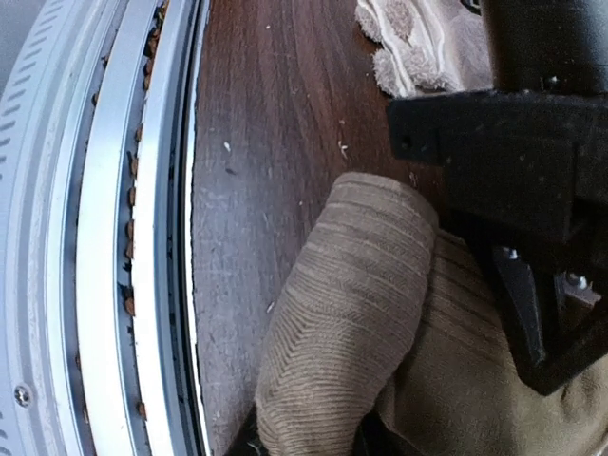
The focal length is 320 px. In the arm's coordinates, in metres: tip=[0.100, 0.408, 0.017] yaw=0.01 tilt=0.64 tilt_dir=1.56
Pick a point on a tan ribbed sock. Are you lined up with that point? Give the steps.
Tan ribbed sock: at (347, 317)
Spot straight below the gripper: (313, 399)
Offset right in the picture ~ 0.008 m
Offset up in the picture ~ 0.028 m
Picture right, in the arm's axes = (cos(yaw), sin(yaw)) = (cos(0.01), sin(0.01)) = (1.000, 0.010)
Picture up, in the arm's axes = (-sin(yaw), cos(yaw)) = (-0.010, 1.000)
Move = offset right * picture right + offset up * picture up = 0.008 * (1.000, 0.010) + 0.028 * (-0.010, 1.000) = (0.008, 0.028) m
Target = tip + move = (0.100, 0.408) + (0.008, 0.028) = (0.108, 0.436) m
Length of the move = sqrt(0.008**2 + 0.028**2) = 0.029 m
Lined up (within 0.02 m)? 0.029 >= 0.02, so no
